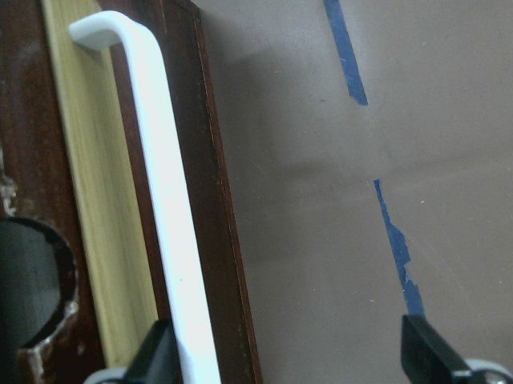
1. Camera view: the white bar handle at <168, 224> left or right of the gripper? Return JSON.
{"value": "left"}
